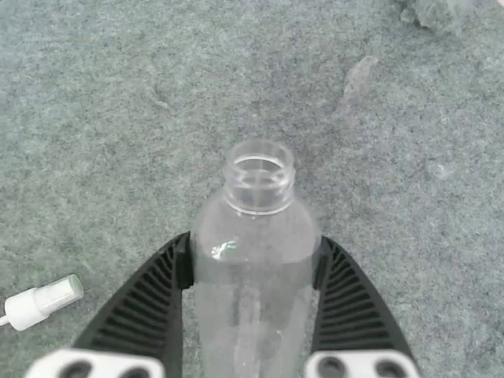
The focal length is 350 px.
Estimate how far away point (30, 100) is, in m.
0.29
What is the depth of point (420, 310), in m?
0.26
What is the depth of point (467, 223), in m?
0.28
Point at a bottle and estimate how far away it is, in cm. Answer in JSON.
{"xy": [256, 234], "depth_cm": 11.7}
